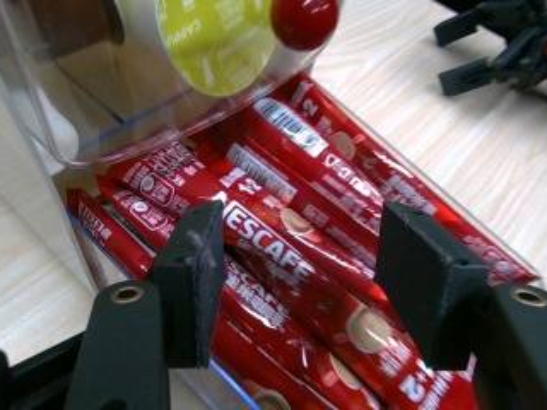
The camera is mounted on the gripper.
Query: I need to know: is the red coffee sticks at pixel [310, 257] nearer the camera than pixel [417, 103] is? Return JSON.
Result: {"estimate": true}
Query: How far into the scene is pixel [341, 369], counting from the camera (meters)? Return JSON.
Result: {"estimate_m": 0.117}
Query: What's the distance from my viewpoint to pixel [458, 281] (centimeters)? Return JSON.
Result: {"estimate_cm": 7.0}
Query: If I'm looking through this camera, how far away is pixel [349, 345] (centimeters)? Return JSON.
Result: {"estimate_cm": 11.8}
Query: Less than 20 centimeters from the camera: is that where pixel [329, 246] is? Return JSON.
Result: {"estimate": true}
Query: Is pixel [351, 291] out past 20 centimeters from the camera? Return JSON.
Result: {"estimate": false}
